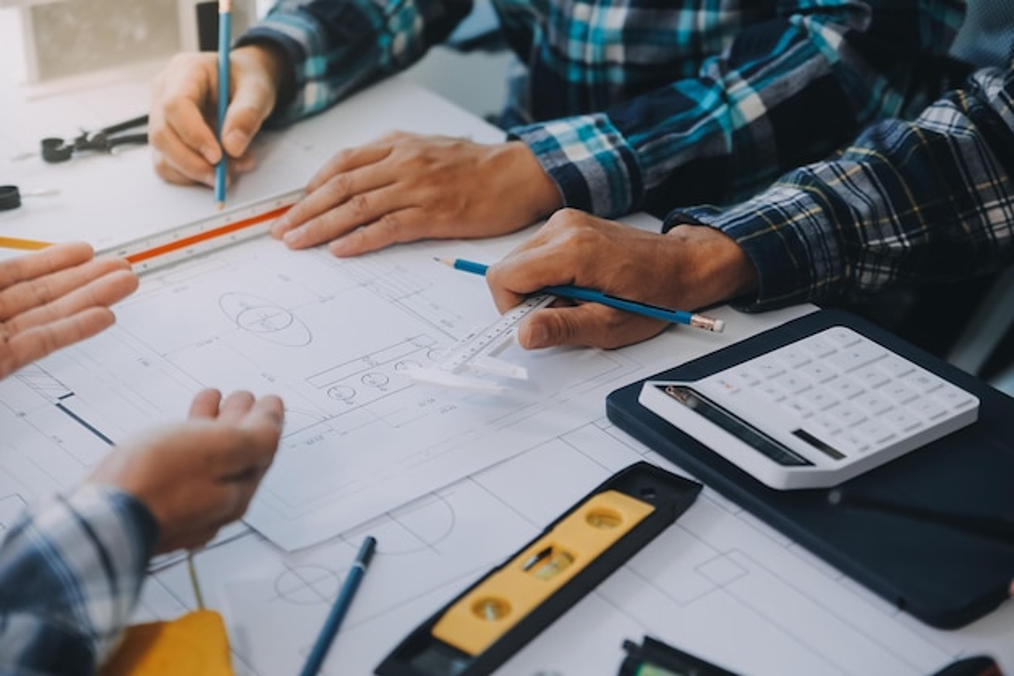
I'd like the real length of the white calculator, please.
19 cm
Work out how far the white calculator is from the camera's viewpoint.
104 cm
Estimate the true distance between the blue pen at (603, 300) and the white calculator at (813, 410).
16 cm
how big is the blue pen at (603, 300) lengthwise
18 cm
